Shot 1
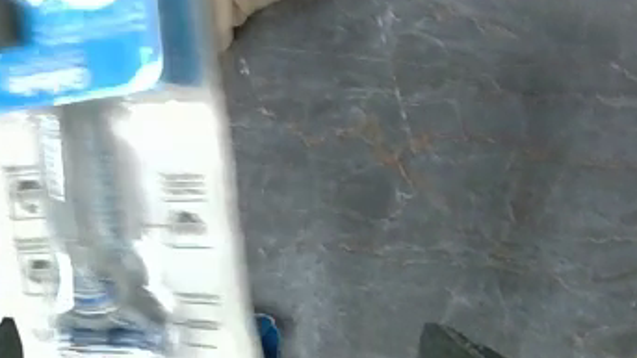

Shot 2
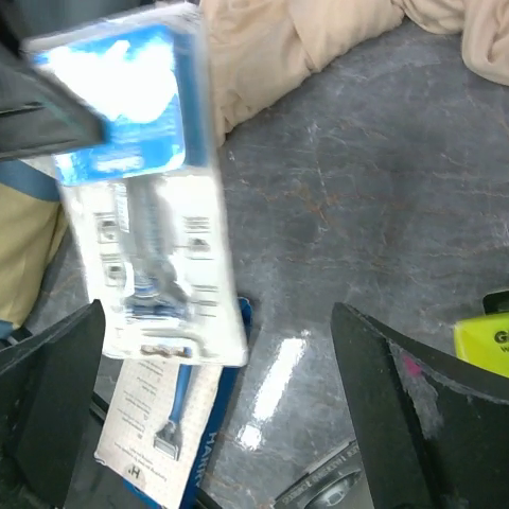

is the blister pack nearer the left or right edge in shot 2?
Left
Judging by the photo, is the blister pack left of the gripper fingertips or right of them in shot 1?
Left
